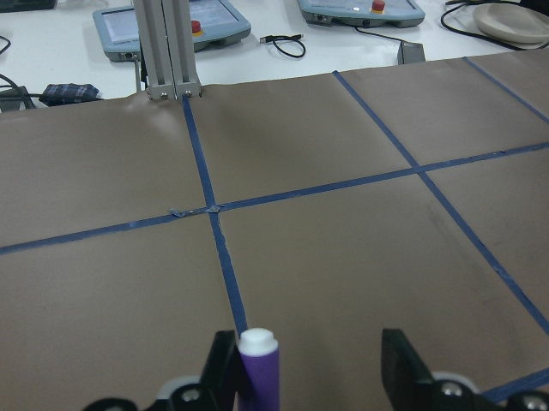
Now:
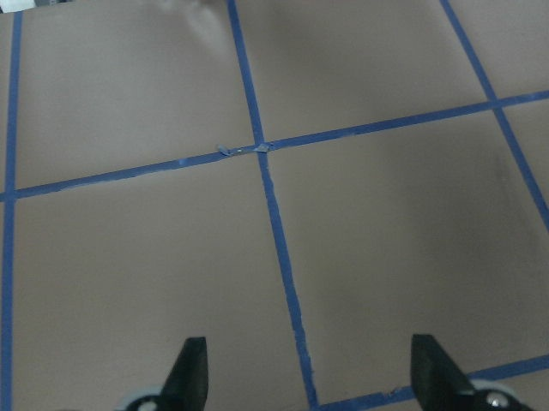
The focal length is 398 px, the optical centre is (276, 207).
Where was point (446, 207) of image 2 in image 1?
[392, 249]
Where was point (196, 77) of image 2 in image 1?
[151, 158]
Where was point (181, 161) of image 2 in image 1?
[132, 223]
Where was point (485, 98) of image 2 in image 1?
[409, 166]
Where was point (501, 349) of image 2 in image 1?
[474, 377]
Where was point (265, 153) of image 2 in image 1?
[216, 213]
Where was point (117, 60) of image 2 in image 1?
[77, 147]
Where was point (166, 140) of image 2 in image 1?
[119, 207]
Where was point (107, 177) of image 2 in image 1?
[53, 241]
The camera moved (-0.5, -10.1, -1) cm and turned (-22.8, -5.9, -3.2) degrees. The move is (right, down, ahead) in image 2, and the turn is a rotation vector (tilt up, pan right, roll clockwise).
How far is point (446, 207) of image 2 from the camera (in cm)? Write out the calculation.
In image 1: (392, 249)
Lens distortion: small
With the camera's turn undone = (392, 249) rotated by (22.8, 5.9, 3.2) degrees = (446, 94)
Disparity in y = 94 − 207 = -113 px
Pixels from centre = 94 − 207 = -113 px
Depth = (focal length × move down − pixels from centre × move ahead) / disparity = (398 × (-10.1) − (-113) × (-1)) / (-113) = (-4019.8 − 113) / (-113) = -4132.8 / (-113) = 36.6 cm
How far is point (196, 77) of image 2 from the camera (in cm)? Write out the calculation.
In image 1: (151, 158)
Lens distortion: small
With the camera's turn undone = (151, 158) rotated by (22.8, 5.9, 3.2) degrees = (189, -24)
Disparity in y = -24 − 77 = -101 px
Pixels from centre = -24 − 207 = -231 px
Depth = (focal length × move down − pixels from centre × move ahead) / disparity = (398 × (-10.1) − (-231) × (-1)) / (-101) = (-4019.8 − 231) / (-101) = -4250.8 / (-101) = 42.1 cm
